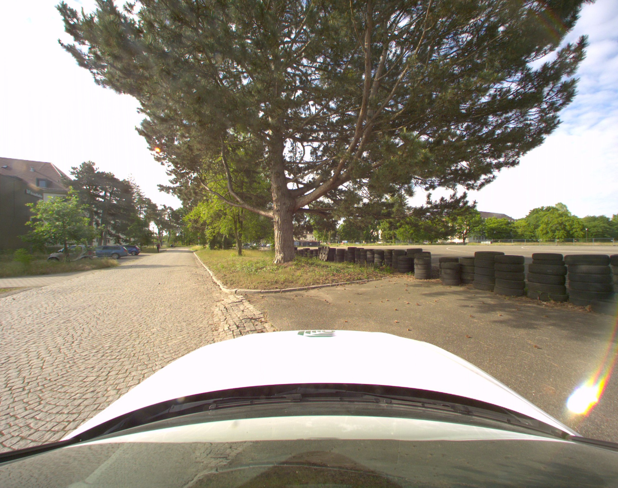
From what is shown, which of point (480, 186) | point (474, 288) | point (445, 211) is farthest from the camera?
point (445, 211)

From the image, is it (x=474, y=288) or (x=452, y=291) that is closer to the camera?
(x=452, y=291)

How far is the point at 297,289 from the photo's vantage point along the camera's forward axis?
24.3ft

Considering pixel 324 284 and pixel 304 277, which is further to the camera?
pixel 304 277

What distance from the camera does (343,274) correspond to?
9023mm

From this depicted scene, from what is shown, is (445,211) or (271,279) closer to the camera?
(271,279)

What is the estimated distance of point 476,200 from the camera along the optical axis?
10.1 meters

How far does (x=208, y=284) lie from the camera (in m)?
9.16

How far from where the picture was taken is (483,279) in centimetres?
707

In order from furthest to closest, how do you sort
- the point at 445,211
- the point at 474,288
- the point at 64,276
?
the point at 64,276, the point at 445,211, the point at 474,288

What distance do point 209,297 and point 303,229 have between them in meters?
11.8

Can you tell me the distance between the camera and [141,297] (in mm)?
6670

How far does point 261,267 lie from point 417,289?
6.56 metres

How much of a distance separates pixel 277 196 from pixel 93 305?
749cm

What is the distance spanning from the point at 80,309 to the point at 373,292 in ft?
24.4

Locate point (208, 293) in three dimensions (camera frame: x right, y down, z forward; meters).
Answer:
(-3.30, 1.60, 7.31)

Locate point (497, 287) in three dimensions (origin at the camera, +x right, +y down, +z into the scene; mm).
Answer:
(5198, 1241, 6511)

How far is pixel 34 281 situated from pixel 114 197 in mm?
46958

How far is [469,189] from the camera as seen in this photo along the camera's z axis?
9.43 meters

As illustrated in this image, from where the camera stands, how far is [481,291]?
22.3ft

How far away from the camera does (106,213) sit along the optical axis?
4838cm

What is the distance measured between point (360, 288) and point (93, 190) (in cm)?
5737

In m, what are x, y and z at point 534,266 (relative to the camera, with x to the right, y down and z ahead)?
(5.67, 0.59, 5.92)
